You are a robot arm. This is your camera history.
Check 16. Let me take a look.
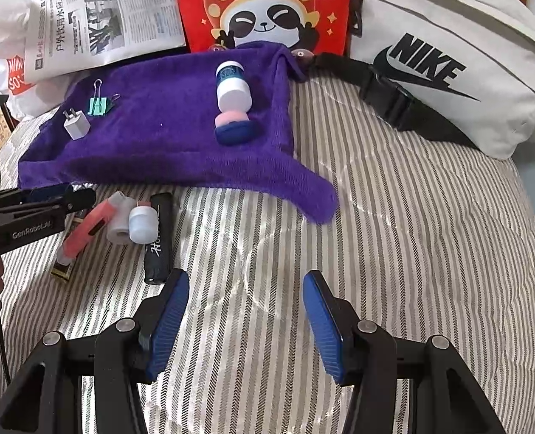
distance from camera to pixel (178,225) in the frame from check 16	8.1 inches
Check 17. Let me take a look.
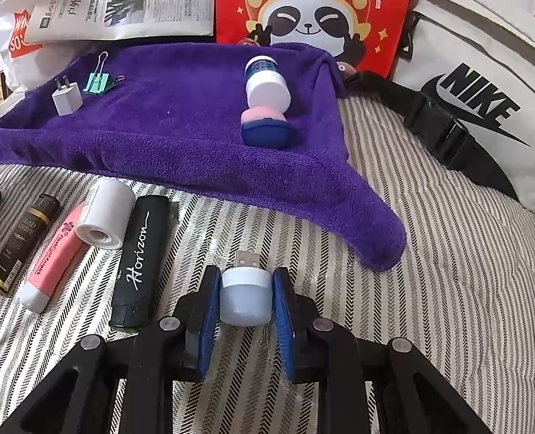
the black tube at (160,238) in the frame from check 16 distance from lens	7.4 inches
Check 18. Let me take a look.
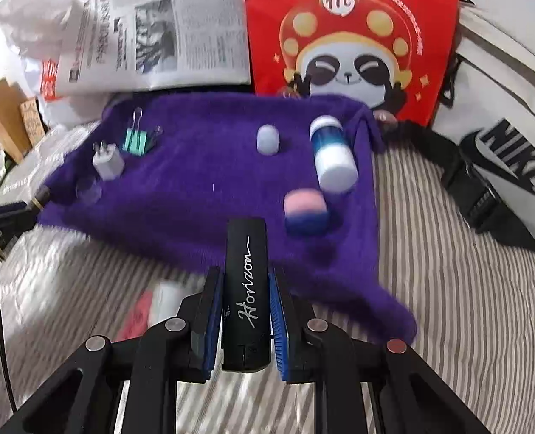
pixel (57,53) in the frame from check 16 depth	9.4 inches
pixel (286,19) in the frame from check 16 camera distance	10.5 inches
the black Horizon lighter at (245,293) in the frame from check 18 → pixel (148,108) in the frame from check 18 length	12.4 inches
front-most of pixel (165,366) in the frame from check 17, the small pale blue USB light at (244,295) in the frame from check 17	pixel (165,366) in the frame from check 17
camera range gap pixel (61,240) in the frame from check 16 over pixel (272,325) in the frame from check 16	1.5 inches
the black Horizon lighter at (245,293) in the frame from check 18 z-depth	4.4 inches
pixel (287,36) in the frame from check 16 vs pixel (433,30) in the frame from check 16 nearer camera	pixel (433,30) in the frame from check 16
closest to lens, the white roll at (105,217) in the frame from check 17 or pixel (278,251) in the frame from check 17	the white roll at (105,217) in the frame from check 17
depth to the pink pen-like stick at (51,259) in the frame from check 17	4.2 inches
